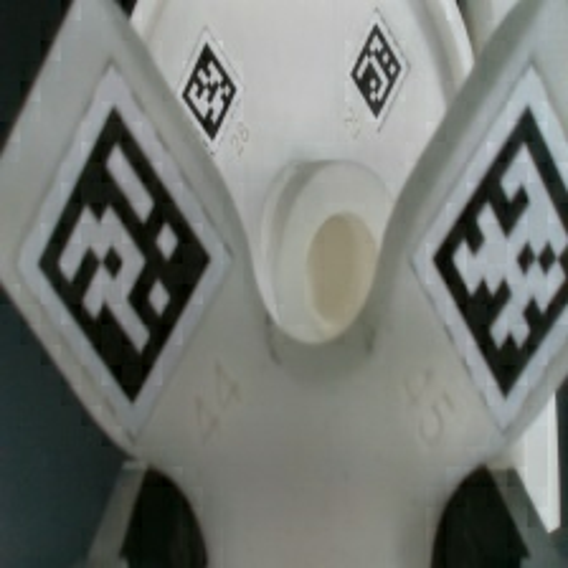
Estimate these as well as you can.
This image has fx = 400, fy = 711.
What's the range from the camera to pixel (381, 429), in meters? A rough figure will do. Pixel (381, 429) sits about 0.07 meters away.
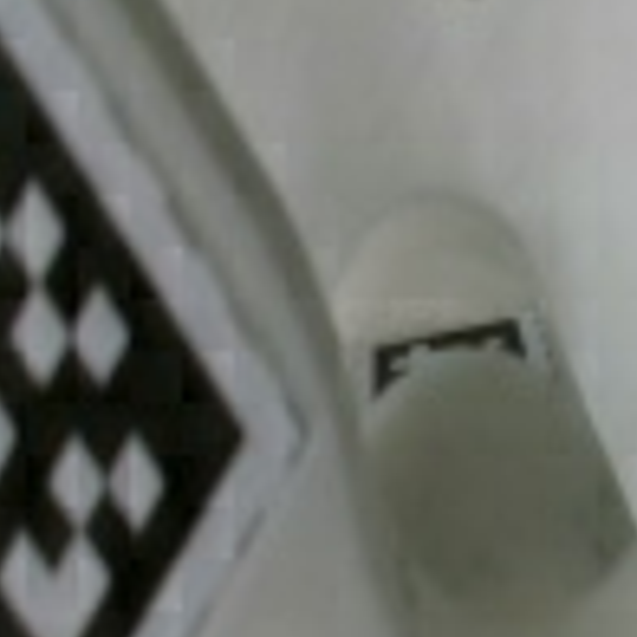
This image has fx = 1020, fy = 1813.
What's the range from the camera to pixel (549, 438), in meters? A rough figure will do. Pixel (549, 438) sits about 0.11 meters away.
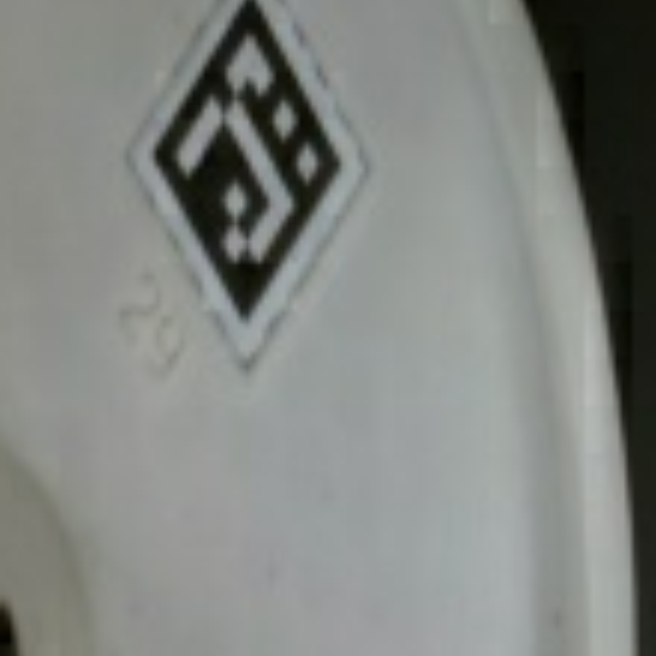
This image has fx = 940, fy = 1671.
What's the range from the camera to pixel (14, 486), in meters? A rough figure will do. Pixel (14, 486) sits about 0.14 meters away.
